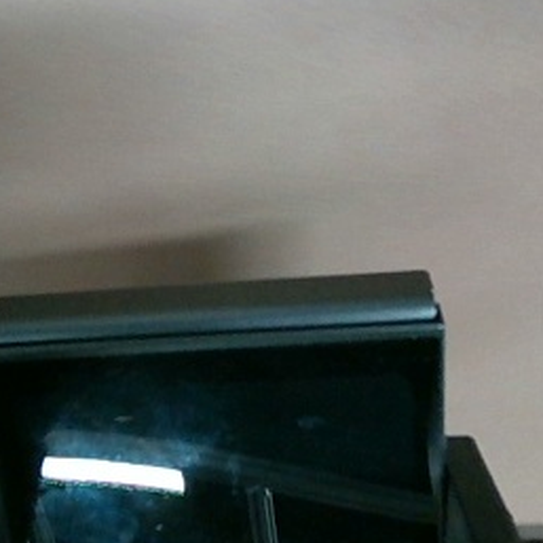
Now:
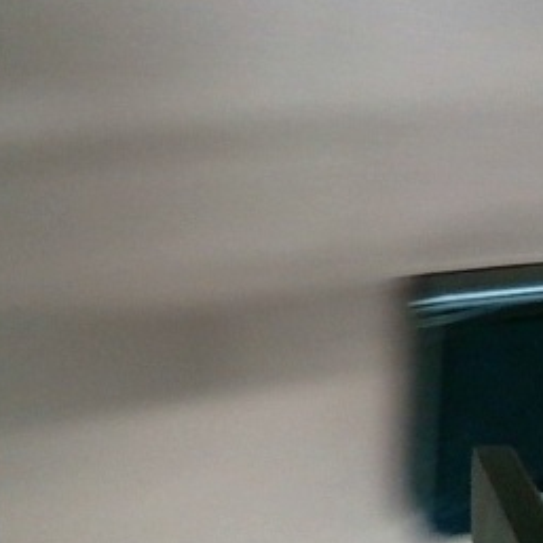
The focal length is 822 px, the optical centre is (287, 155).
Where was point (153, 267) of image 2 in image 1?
out of view
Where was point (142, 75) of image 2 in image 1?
out of view
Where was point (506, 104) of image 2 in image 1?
[220, 9]
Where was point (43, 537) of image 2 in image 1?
out of view
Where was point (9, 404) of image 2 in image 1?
out of view
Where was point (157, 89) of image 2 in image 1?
out of view
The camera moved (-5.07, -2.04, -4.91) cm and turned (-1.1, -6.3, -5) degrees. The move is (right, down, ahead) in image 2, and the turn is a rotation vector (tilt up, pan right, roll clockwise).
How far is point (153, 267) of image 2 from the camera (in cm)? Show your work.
Same point in image 1: out of view, so can't triangulate
Depth by eye ≈ 21.3 cm
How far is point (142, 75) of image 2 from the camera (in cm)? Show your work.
Same point in image 1: out of view, so can't triangulate
Depth by eye ≈ 19.9 cm
